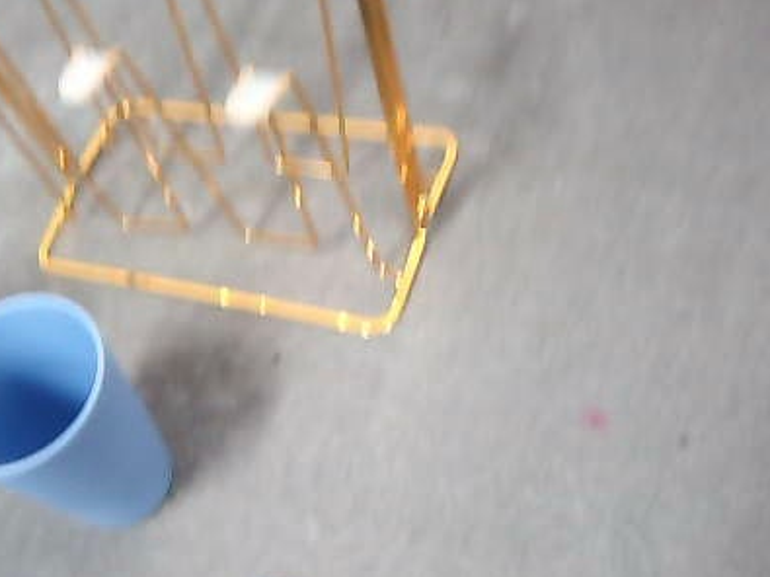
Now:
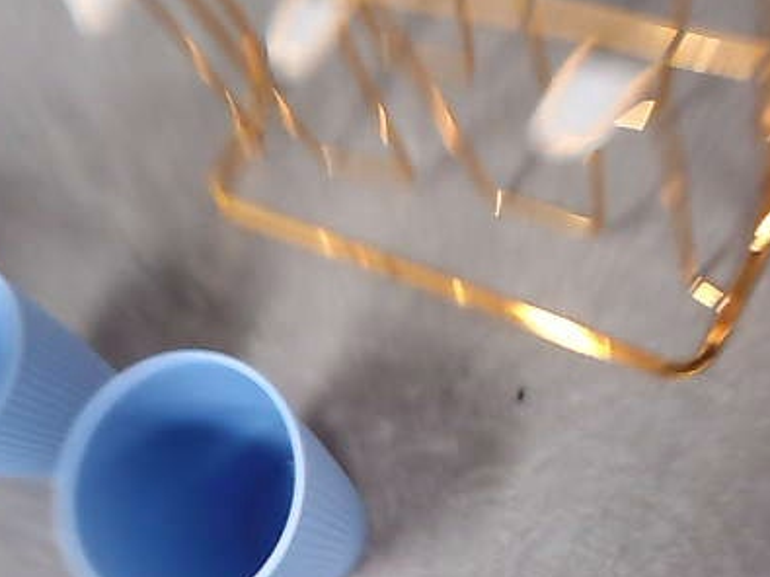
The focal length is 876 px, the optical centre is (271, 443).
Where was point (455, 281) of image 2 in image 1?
[222, 289]
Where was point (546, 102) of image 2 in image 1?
[232, 99]
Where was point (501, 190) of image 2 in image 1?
[249, 227]
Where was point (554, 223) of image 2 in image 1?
[287, 247]
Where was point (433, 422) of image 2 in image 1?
[216, 386]
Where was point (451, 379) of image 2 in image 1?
[226, 355]
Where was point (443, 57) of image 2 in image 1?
[203, 152]
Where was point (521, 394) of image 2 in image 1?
[276, 358]
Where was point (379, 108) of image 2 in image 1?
[164, 186]
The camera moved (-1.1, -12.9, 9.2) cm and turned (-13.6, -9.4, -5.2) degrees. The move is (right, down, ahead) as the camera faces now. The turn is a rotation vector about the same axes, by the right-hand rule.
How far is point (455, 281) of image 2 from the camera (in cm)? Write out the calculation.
Match in image 1: (222, 289)
Lens distortion: small
With the camera's turn undone = (222, 289) rotated by (13.6, 9.4, 5.2) degrees = (394, 62)
Parallax in y = 62 - 281 = -219 px
Pixels from centre = 62 - 443 = -381 px
Depth = (focal length * move down - pixels from centre * move ahead) / parallax = (876 * (-12.9) - (-381) * 9.2) / (-219) = (-11300.4 - (-3505.2)) / (-219) = -7795.2 / (-219) = 35.6 cm
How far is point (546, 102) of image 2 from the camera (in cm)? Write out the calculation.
Match in image 1: (232, 99)
Lens distortion: small
With the camera's turn undone = (232, 99) rotated by (13.6, 9.4, 5.2) degrees = (428, -172)
Parallax in y = -172 - 102 = -274 px
Pixels from centre = -172 - 443 = -615 px
Depth = (focal length * move down - pixels from centre * move ahead) / parallax = (876 * (-12.9) - (-615) * 9.2) / (-274) = (-11300.4 - (-5658)) / (-274) = -5642.4 / (-274) = 20.6 cm
